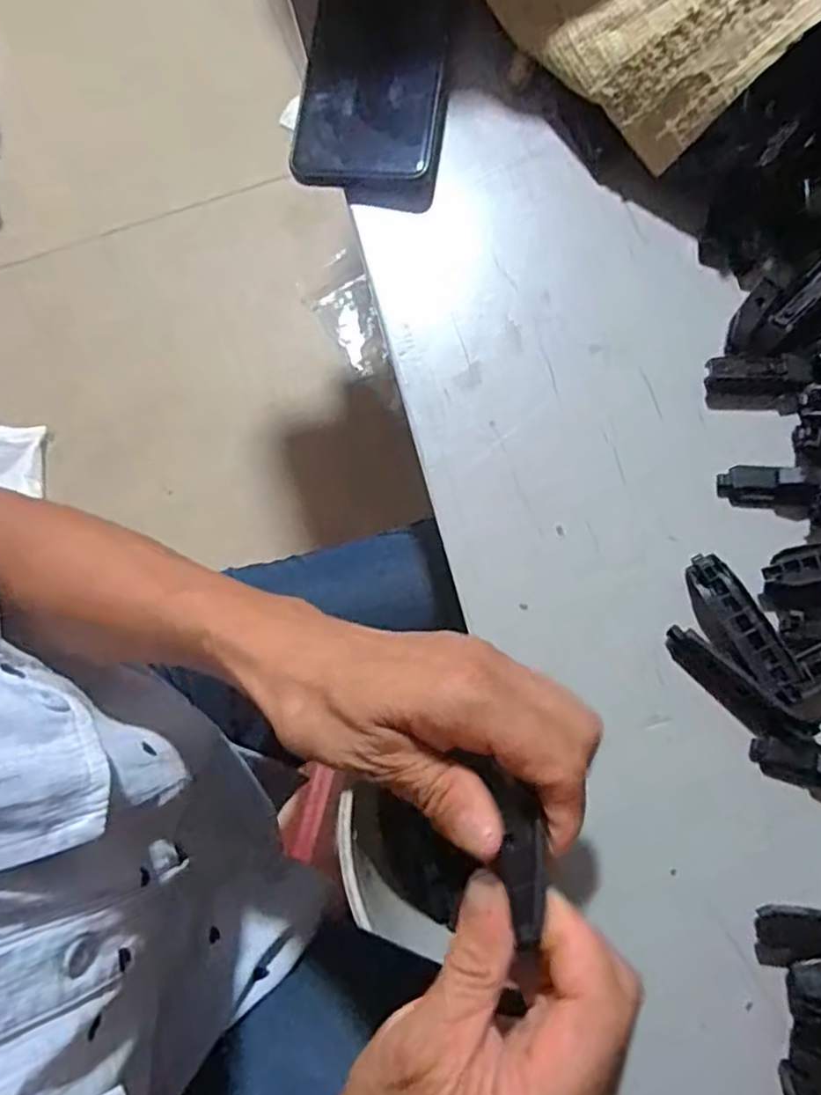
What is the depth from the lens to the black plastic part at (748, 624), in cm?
32.0
